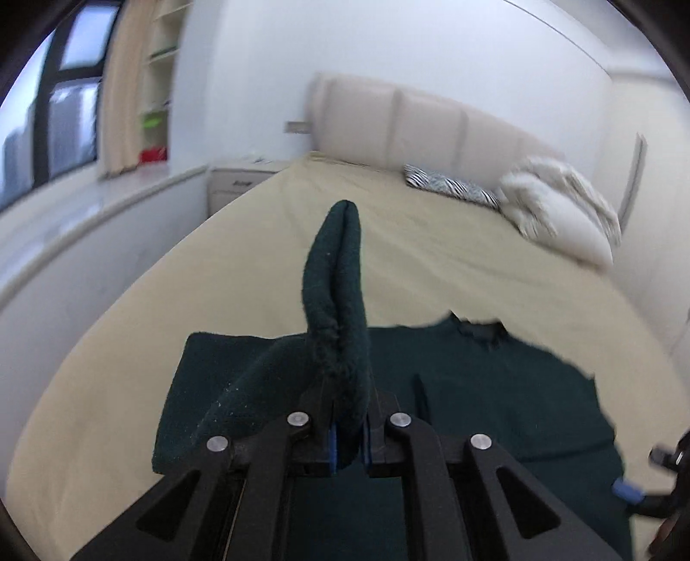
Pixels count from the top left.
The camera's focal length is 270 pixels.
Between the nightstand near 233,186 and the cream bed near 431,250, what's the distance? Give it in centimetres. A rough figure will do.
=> 170 cm.
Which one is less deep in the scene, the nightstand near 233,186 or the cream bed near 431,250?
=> The cream bed.
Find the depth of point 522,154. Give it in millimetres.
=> 1274 mm.
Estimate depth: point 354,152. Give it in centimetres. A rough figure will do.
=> 158 cm.
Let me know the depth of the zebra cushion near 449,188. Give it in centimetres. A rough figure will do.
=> 128 cm.
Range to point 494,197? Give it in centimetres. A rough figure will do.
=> 127 cm.
